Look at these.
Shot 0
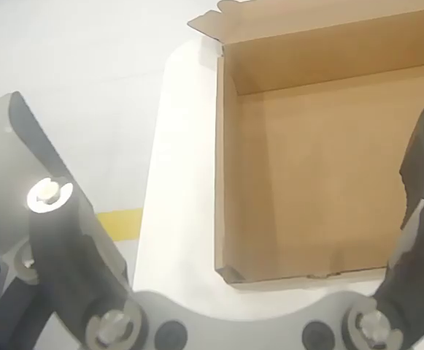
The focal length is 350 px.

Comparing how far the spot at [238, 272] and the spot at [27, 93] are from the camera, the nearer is the spot at [238, 272].
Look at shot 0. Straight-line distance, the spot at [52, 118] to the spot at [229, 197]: 154.1 cm.
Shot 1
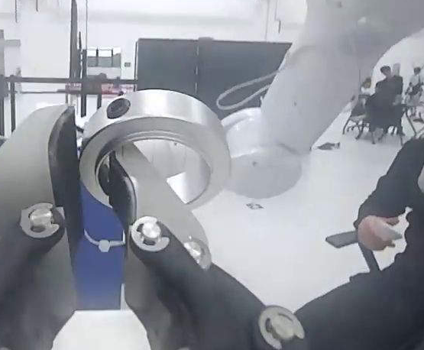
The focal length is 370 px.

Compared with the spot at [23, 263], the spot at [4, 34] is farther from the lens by 589.1 cm.
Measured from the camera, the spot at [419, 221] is 117.1 cm away.
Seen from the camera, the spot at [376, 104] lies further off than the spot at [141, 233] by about 645.9 cm.
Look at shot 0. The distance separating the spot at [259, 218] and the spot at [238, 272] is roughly 6.7 cm.
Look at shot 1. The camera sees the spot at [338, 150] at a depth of 605.2 cm.
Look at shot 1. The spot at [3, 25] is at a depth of 594.7 cm.
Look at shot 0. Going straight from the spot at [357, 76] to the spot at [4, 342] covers 38.6 cm.
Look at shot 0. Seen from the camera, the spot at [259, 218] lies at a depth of 33.7 cm.
